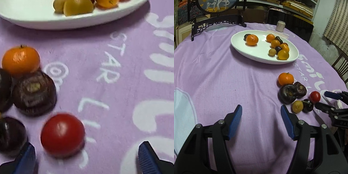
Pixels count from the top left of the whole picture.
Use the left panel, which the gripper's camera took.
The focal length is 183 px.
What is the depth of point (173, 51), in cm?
18.7
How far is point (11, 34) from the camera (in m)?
0.23
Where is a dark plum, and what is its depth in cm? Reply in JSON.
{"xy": [9, 136], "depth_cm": 12.0}
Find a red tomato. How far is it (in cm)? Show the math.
Position in the image: (63, 135)
Endpoints: (62, 112), (62, 158)
Size in the image = 158 - 112 = 46 px
Physical size ≈ 3.2 cm
Depth = focal length * physical size / size in the image = 183 * 3.2 / 46 = 12.7 cm
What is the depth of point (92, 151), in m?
0.13
